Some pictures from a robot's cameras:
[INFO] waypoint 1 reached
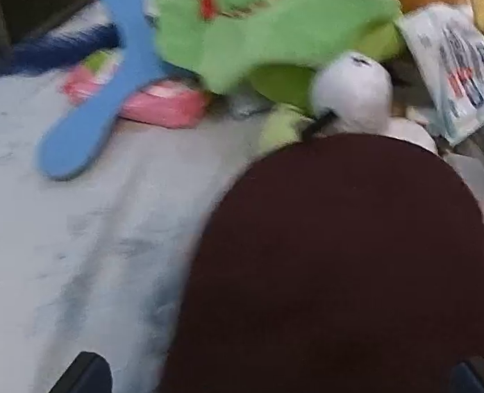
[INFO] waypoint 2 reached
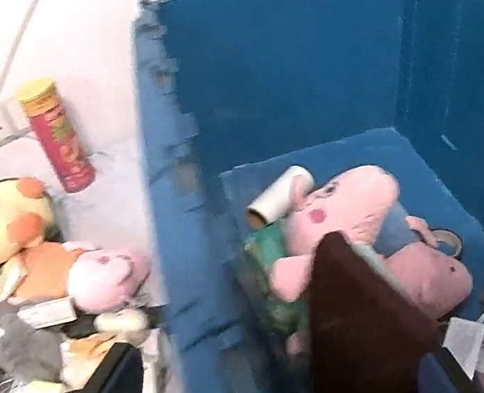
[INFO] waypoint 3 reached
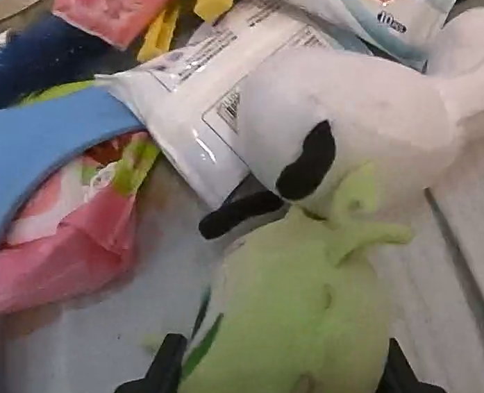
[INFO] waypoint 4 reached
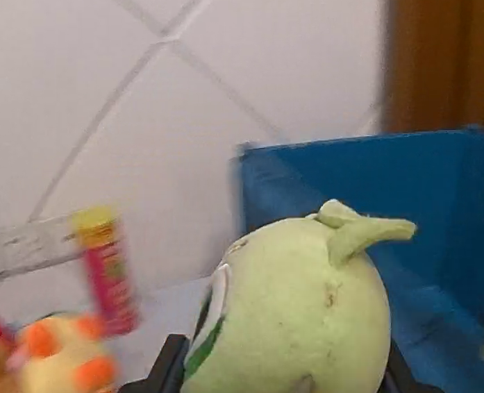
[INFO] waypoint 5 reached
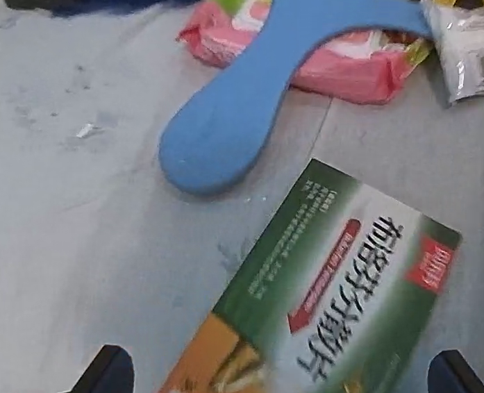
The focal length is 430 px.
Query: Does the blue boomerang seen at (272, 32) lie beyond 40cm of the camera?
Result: no
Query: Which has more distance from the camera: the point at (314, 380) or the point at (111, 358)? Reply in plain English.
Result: Farther: the point at (314, 380)
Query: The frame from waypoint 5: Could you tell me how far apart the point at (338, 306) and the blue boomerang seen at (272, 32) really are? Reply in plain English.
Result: approx 16.0cm
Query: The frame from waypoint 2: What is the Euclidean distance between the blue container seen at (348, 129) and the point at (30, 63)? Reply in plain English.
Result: Close to 57.6cm.
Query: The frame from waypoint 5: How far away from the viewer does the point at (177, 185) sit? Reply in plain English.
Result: That's 22.4cm.
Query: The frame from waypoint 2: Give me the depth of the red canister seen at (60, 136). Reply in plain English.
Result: Its depth is about 66.1cm.
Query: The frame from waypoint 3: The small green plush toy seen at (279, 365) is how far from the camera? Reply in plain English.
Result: About 8.1cm.
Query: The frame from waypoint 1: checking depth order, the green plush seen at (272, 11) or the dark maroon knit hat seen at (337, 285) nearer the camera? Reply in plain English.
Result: Should be the dark maroon knit hat.
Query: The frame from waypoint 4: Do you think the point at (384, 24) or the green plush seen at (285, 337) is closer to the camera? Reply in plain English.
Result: That would be the green plush seen at (285, 337).
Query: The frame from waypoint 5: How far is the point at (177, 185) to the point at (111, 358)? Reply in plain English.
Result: Straight line: 13.1cm.
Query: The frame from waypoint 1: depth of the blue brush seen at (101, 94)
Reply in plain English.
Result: I'd say 36.9cm.
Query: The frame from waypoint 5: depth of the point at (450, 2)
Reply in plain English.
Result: I'd estimate 25.5cm.
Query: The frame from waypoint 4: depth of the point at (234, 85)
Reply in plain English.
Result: I'd estimate 73.1cm.
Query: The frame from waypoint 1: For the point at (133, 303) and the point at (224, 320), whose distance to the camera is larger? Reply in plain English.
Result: It's the point at (133, 303).
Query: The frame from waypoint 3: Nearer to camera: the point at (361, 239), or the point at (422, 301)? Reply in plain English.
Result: The point at (361, 239) is nearer.
